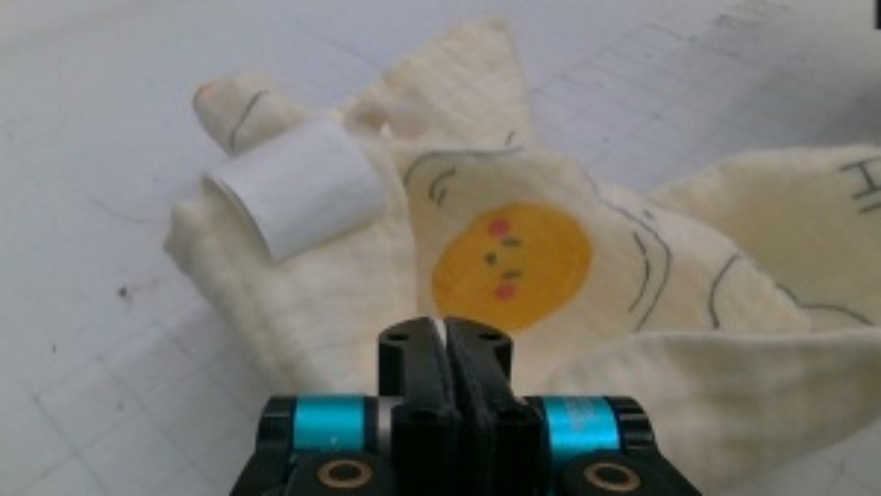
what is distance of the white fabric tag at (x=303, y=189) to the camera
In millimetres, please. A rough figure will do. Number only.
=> 165
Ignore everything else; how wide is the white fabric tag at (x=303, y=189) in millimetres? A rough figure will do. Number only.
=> 36
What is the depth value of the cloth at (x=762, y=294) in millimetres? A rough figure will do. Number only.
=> 159
